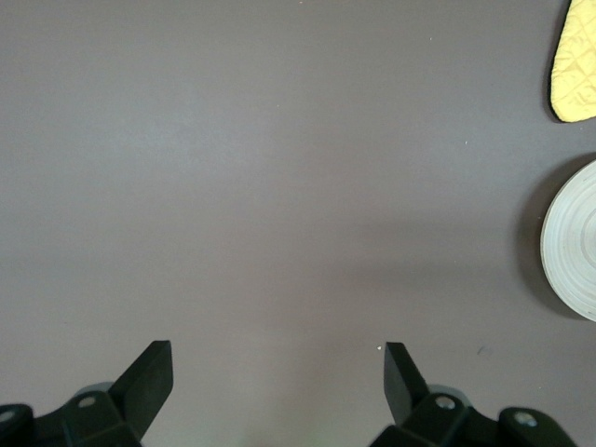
* **d(the surface at (143, 144), the surface at (44, 75)):** 19.6 cm
* **depth of the surface at (209, 302):** 65.2 cm
* **the surface at (44, 75) depth (from camera):** 59.6 cm
* **the surface at (207, 196) camera range:** 62.4 cm
* **the surface at (77, 101) to the surface at (209, 302) dist:** 40.9 cm
